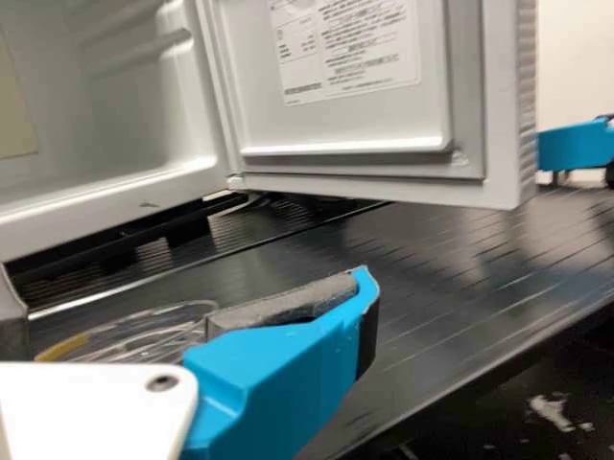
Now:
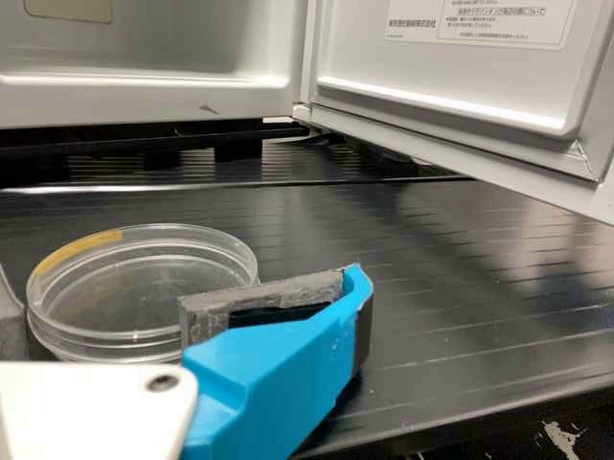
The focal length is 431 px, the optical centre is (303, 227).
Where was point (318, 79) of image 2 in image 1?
[242, 151]
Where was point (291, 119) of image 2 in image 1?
[228, 191]
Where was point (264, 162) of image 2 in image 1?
[215, 236]
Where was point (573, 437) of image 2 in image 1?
[558, 404]
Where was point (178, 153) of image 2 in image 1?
[133, 251]
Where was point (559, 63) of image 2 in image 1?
[422, 94]
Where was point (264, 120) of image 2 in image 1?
[204, 199]
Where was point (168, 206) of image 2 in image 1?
[132, 304]
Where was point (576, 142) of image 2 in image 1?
[456, 151]
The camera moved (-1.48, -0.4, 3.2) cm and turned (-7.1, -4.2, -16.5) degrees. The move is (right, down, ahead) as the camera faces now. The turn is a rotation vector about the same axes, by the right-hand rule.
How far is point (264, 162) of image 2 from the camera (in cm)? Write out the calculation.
In image 1: (215, 236)
Lens distortion: small
With the camera's turn undone = (215, 236) rotated by (7.1, 4.2, 16.5) degrees = (255, 163)
Parallax in x = 255 - 264 = -9 px, too small to triangulate
Depth by eye ~ 46.4 cm
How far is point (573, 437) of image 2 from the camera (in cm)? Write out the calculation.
In image 1: (558, 404)
Lens distortion: small
With the camera's turn undone = (558, 404) rotated by (7.1, 4.2, 16.5) degrees = (533, 418)
Parallax in x = 533 - 573 = -40 px
Pixels from centre = 533 - 303 = 230 px
Depth = (focal length * move right - pixels from centre * move ahead) / parallax = (431 * (-1.48) - 230 * 3.2) / (-40) = (-637.88 - 736) / (-40) = -1373.88 / (-40) = 34.3 cm
